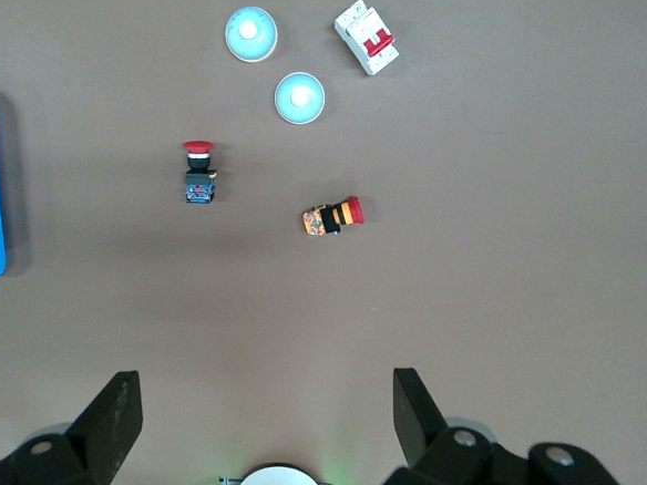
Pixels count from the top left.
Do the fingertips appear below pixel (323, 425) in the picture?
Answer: No.
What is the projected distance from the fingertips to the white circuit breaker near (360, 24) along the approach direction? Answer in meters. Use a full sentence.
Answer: The along-axis distance from the fingertips to the white circuit breaker near (360, 24) works out to 0.333 m.
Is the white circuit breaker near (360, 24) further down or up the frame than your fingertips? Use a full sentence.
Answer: In the frame, the white circuit breaker near (360, 24) appears further up.
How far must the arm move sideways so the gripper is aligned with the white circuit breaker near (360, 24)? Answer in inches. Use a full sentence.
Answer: The left/right gap between the gripper fingers and the white circuit breaker near (360, 24) measures 3.4 in right.
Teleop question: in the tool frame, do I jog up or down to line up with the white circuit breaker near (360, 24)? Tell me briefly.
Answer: It's up in the gripper's frame.
